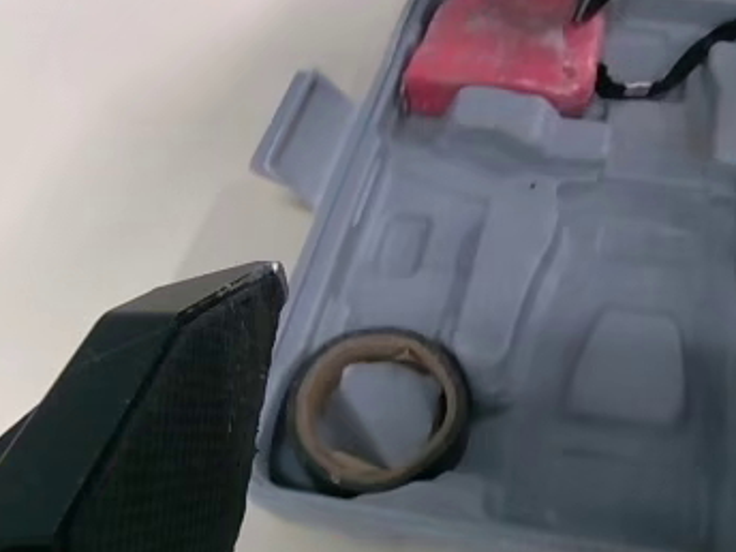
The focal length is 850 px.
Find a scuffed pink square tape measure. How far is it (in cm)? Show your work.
Location: (501, 52)
Edges: (420, 44), (602, 44)
Size in pixels = 602 - 420 = 182 px
True size ~ 5.7 cm
Depth = focal length * true size / size in pixels = 850 * 5.7 / 182 = 26.6 cm
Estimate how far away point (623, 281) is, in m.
0.22
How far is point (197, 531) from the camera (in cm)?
7.5
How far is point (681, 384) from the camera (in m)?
0.20
